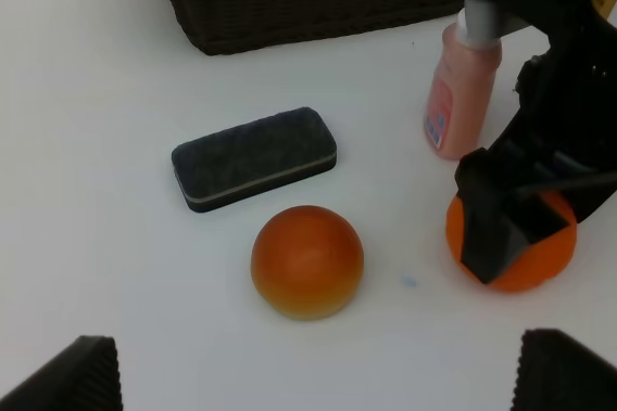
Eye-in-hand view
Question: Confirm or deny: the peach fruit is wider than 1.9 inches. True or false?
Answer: True

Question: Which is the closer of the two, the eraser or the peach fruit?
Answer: The peach fruit

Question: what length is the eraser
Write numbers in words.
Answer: Four inches

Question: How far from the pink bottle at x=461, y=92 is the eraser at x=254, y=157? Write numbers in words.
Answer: Six inches

